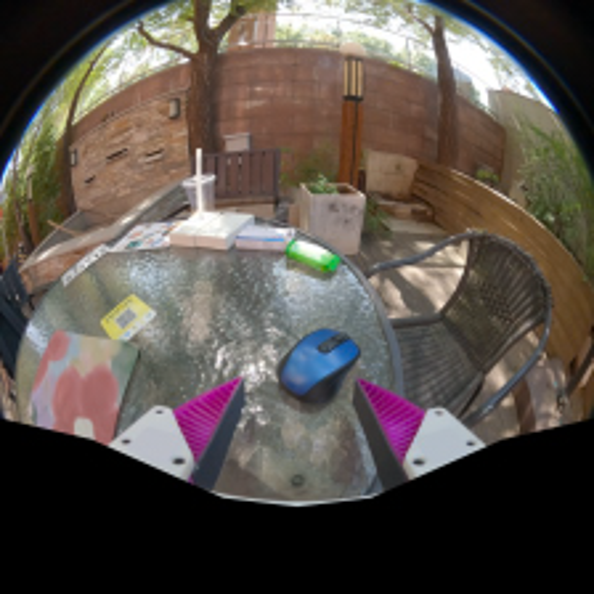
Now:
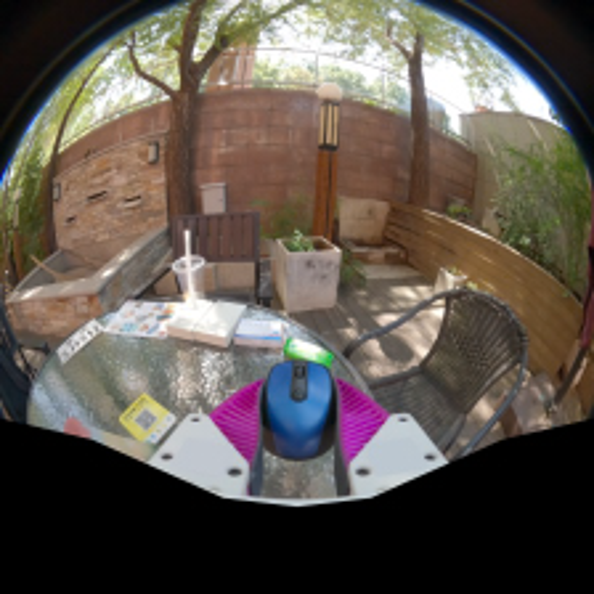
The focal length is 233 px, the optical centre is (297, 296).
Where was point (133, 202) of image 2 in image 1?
[155, 156]
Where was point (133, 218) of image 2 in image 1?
[155, 171]
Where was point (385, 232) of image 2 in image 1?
[413, 188]
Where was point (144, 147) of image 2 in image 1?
[164, 104]
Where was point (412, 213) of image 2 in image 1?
[440, 172]
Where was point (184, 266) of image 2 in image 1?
[194, 182]
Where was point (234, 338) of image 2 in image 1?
[236, 240]
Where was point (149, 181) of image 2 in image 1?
[171, 135]
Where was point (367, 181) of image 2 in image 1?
[395, 137]
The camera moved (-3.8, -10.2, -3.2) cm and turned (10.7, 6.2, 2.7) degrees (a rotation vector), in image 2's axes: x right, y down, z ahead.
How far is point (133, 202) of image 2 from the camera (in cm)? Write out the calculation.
In image 1: (155, 156)
Lens distortion: too large to triangulate
Depth ≈ 239.6 cm
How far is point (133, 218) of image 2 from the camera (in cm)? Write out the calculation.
In image 1: (155, 171)
Lens distortion: too large to triangulate
Depth ≈ 250.4 cm
